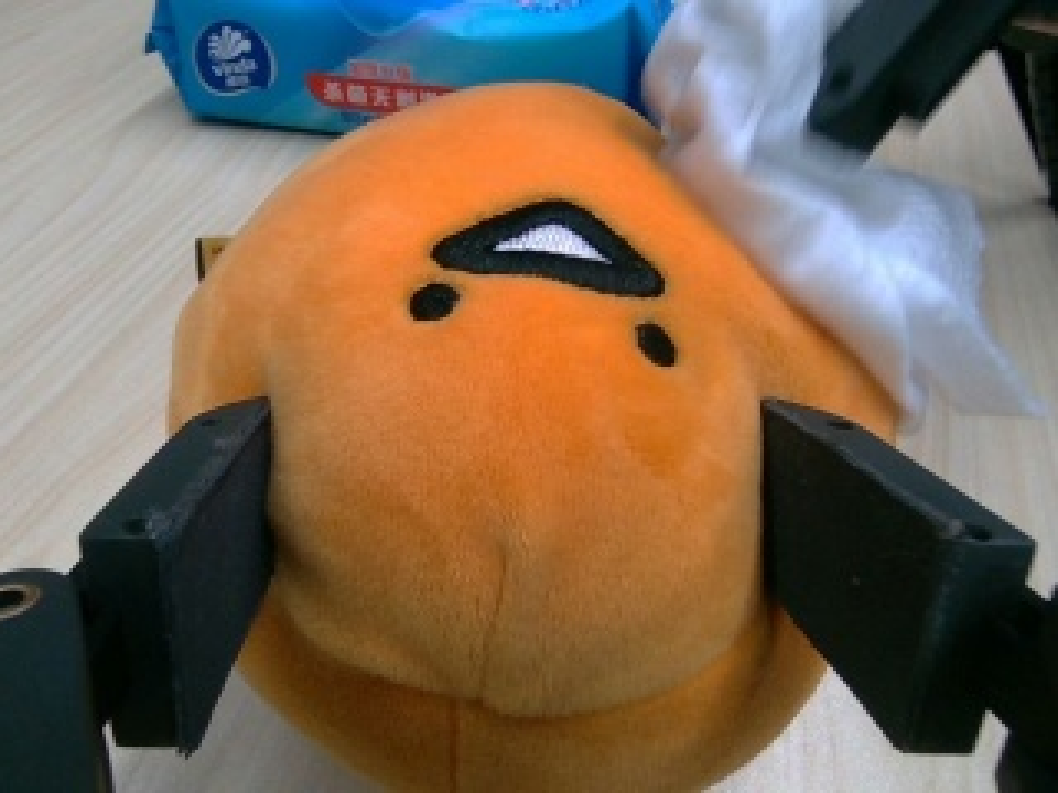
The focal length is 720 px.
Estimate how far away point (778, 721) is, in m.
0.090
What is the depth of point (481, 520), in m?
0.073
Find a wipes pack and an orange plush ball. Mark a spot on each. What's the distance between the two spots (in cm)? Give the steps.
Wipes pack: at (305, 64), depth ≈ 27.3 cm
Orange plush ball: at (514, 341), depth ≈ 7.8 cm
Gap across the image ≈ 13.6 cm
Depth gap = 27.3 − 7.8 = 19.5 cm
Total distance = √(gap across the image² + depth gap²) = √(13.6² + 19.5²) = 23.8 cm
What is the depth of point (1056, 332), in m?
0.223
